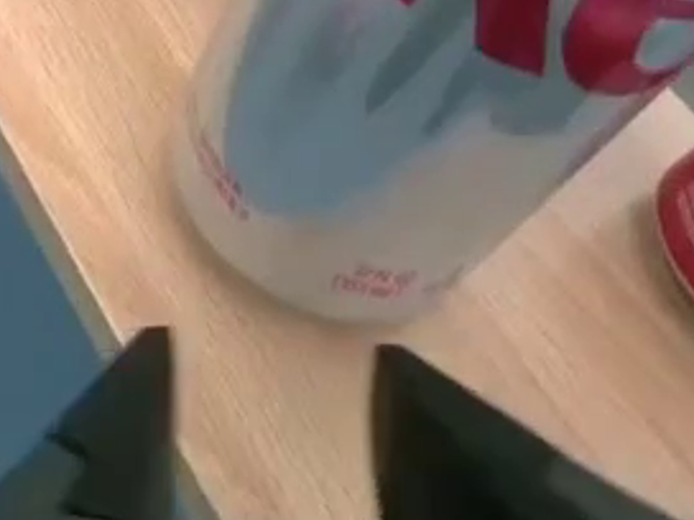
- Point (x=264, y=177) — depth?
[A] 13.7 centimeters
[B] 4.2 centimeters
[C] 7.6 centimeters
[D] 2.3 centimeters
- A
- What's the depth of point (x=483, y=52) in this frame?
[A] 2.8 centimeters
[B] 5.5 centimeters
[C] 11.0 centimeters
[D] 21.6 centimeters
- C
- Do you think point (x=228, y=223) or point (x=669, y=319) is closer to the camera?
[A] point (x=669, y=319)
[B] point (x=228, y=223)
- B
- How far back from the lens is point (x=491, y=309)?
[A] 9.4 centimeters
[B] 5.1 centimeters
[C] 2.8 centimeters
[D] 17.3 centimeters
- D
- From the viewpoint of this shot, is point (x=358, y=212) under 20 centimeters away?
[A] No
[B] Yes
- B
